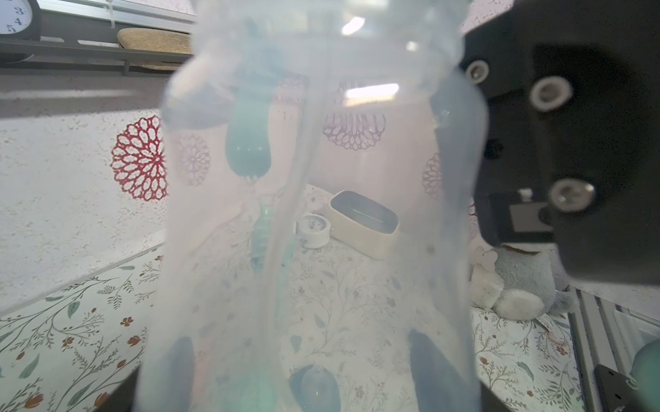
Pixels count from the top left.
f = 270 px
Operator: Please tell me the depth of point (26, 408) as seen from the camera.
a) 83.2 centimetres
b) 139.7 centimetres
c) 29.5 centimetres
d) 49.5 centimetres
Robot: c)
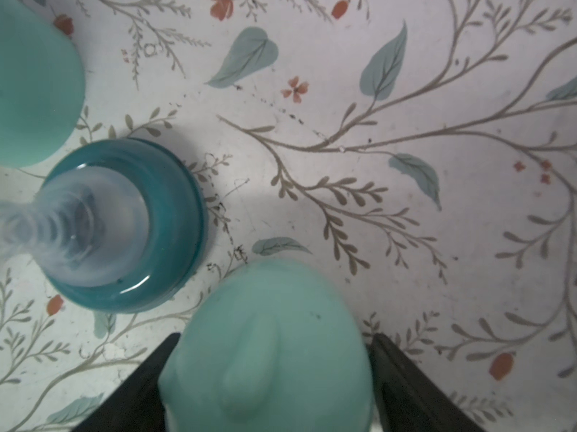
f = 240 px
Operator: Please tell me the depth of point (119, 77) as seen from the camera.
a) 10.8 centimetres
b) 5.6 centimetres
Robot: a)
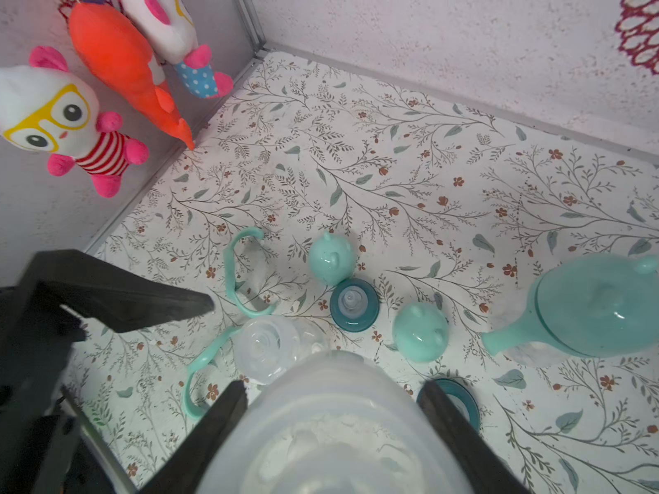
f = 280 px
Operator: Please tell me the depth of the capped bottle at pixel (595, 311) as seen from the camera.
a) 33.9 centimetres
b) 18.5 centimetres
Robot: b)
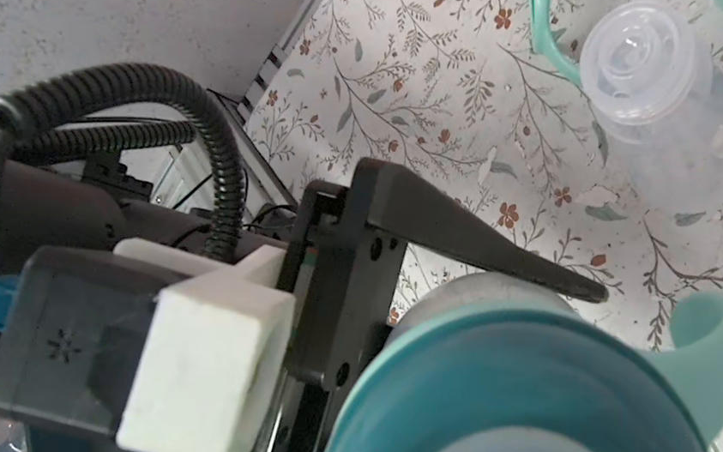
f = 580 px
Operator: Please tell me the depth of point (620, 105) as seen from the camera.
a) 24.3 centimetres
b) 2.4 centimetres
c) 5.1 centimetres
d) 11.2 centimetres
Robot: a)
